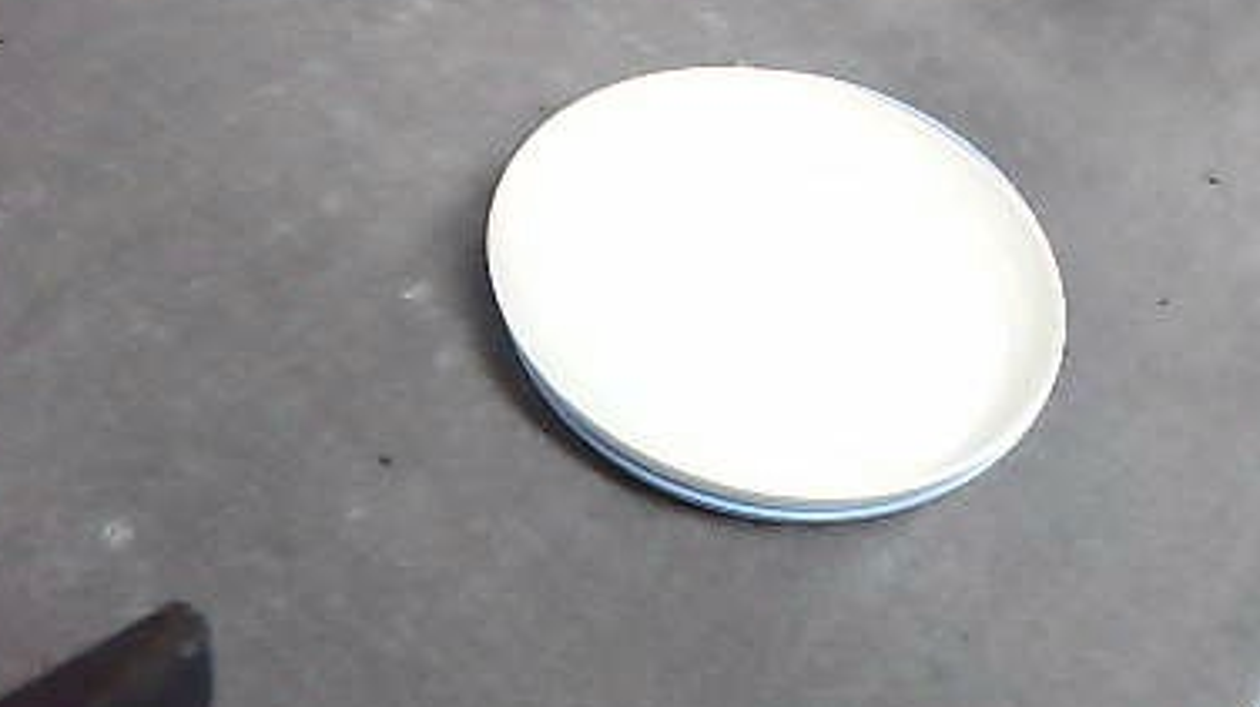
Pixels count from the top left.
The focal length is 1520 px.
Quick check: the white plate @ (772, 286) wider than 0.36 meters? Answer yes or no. no
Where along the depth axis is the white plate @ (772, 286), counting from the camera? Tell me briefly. The white plate @ (772, 286) appears at a camera distance of 54.6 centimeters.
